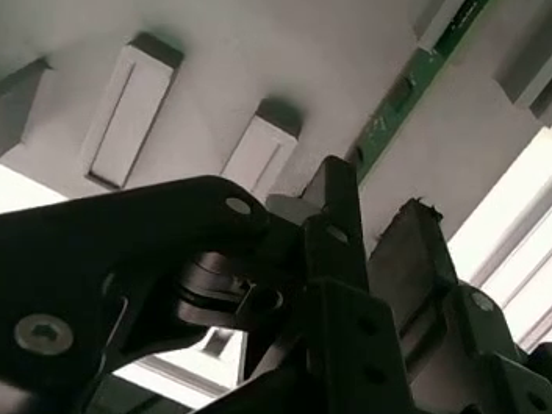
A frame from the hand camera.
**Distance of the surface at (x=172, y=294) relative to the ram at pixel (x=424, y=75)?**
0.126 metres

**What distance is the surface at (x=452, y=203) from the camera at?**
0.233 metres

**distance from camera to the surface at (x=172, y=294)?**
0.106 metres

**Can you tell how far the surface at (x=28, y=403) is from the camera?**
0.065 metres

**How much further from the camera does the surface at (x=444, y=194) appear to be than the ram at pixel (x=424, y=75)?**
0.033 metres

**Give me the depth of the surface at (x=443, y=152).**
0.223 metres

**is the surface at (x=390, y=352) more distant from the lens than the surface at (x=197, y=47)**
no

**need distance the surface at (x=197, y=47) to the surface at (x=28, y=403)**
0.168 metres

